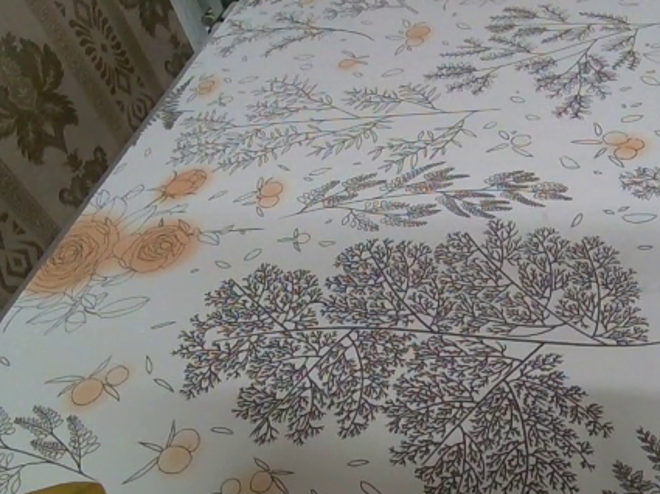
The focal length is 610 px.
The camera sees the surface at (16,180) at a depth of 34.8 cm.
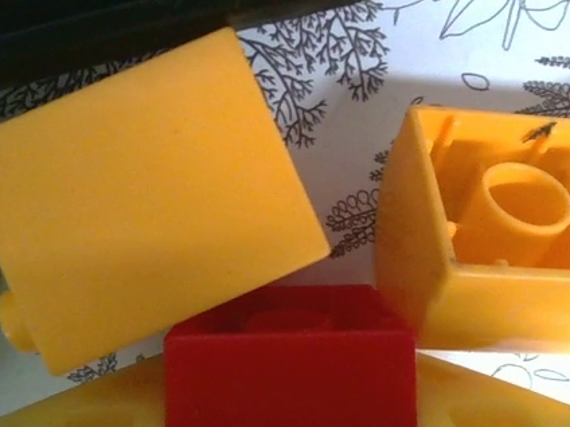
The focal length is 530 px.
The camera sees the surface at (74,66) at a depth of 6.9 cm.
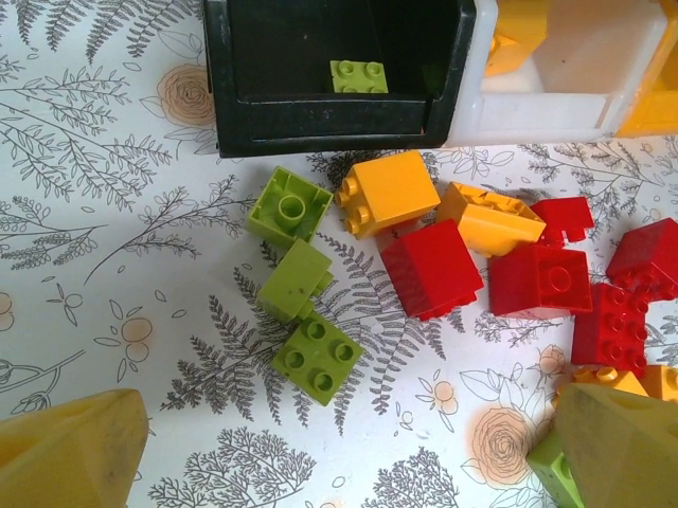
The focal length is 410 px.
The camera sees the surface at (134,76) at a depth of 22.1 cm.
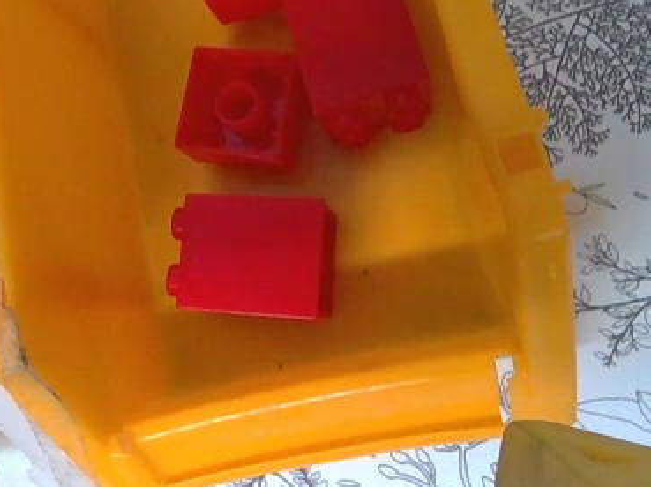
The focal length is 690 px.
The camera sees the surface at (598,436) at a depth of 9.2 cm.
